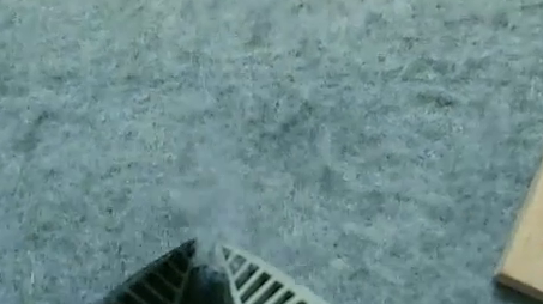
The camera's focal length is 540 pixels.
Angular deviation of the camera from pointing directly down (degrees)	28
